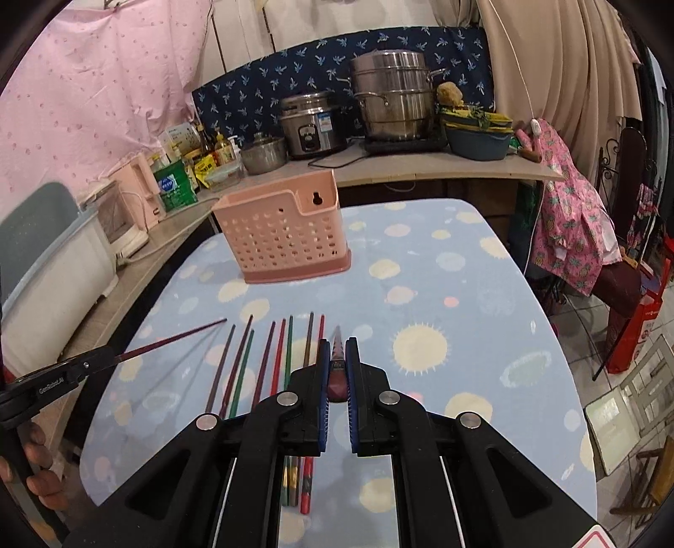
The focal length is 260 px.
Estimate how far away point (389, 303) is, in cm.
33.1
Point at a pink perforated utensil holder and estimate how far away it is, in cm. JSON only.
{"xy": [282, 232], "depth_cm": 36.0}
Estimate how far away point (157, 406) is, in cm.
26.5
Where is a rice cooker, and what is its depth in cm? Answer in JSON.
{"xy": [312, 127], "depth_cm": 81.4}
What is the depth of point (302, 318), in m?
0.34
